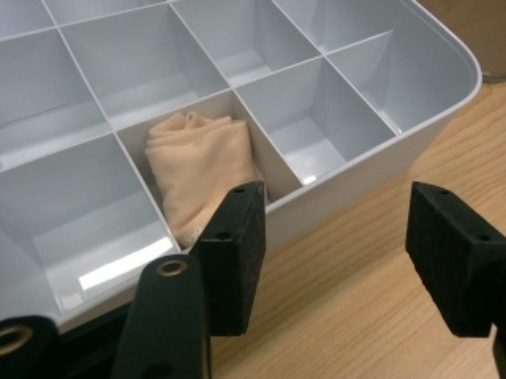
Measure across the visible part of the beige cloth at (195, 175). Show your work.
Physical size ≈ 4.9 cm
Opposite edges: (159, 187), (251, 159)
Size in pixels = √((251 − 159)² + (187 − 159)²) = 96 px
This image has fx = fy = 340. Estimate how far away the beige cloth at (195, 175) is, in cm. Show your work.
Distance = focal length × physical size ÷ size in pixels = 340 × 4.9 ÷ 96 = 17.4 cm
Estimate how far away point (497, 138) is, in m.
0.275
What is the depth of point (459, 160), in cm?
25.8
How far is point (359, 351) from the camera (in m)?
0.183
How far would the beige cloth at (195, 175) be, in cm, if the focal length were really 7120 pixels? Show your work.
Distance = focal length × physical size ÷ size in pixels = 7120 × 4.9 ÷ 96 = 363.4 cm
